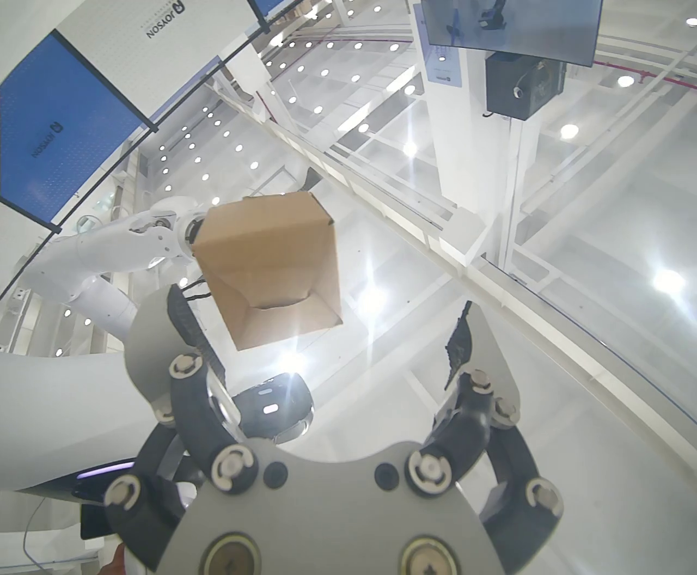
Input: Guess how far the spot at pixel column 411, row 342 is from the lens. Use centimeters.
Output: 500.1 cm
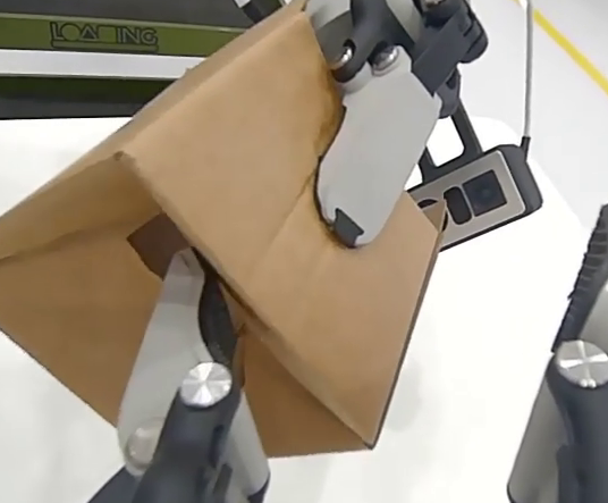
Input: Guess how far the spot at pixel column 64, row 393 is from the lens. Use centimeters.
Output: 35.7 cm
